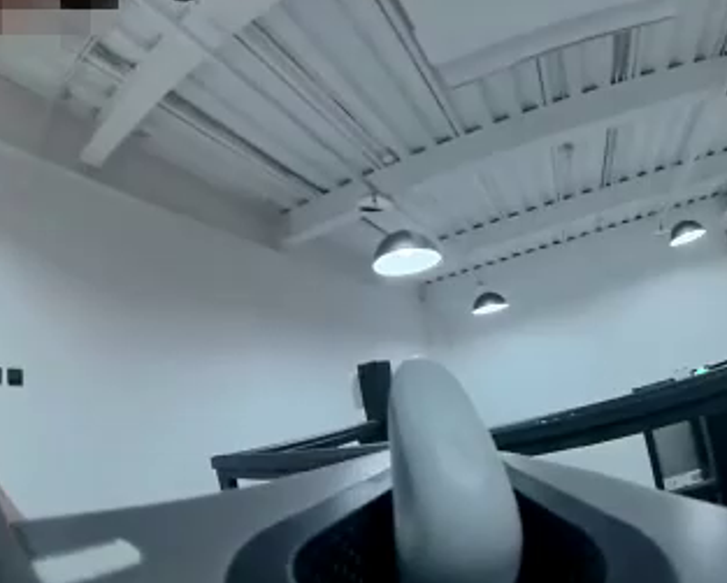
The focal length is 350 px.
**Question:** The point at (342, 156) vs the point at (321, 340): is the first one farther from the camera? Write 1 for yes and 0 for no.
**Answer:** 0

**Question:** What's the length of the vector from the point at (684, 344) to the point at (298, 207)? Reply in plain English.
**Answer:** Roughly 17.6 feet in a straight line.

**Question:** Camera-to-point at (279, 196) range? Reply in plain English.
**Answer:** I'd estimate 10.5 feet.

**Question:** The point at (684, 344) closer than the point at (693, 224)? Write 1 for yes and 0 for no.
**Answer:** 0

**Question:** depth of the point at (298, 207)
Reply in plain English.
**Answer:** About 11.0 feet.

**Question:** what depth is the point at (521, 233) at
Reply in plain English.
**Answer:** 12.4 feet or so.

